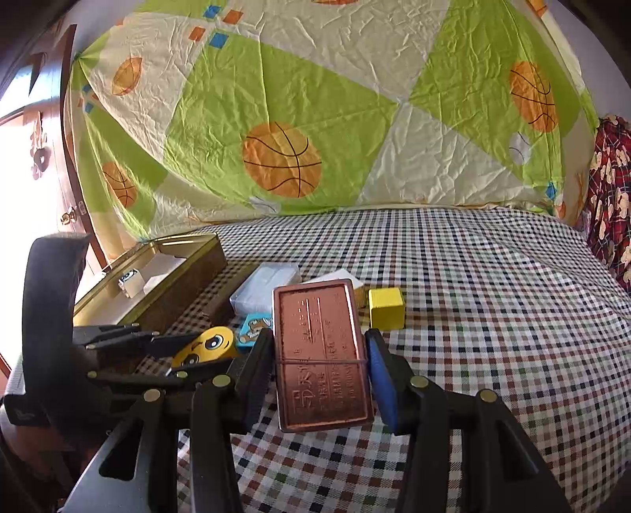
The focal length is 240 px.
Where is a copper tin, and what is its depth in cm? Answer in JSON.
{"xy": [320, 351], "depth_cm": 10.5}
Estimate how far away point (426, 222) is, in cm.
38.0
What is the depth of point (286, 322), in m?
0.114
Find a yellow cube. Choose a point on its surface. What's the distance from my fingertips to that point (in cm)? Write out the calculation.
Where the fingertips would meet: at (320, 338), depth ≈ 12.9 cm
Yellow cube: at (386, 305), depth ≈ 19.0 cm
Forward = object depth - fingertip depth = 19.0 - 12.9 = 6.1 cm
Right of the fingertips ≈ 5.4 cm
Down from the fingertips ≈ -0.9 cm
Total distance = √(forward² + right² + down²) = √(6.1² + 5.4² + (-0.9)²) = 8.2 cm
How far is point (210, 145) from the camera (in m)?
0.416
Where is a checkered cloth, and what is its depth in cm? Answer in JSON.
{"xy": [511, 307], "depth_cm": 18.6}
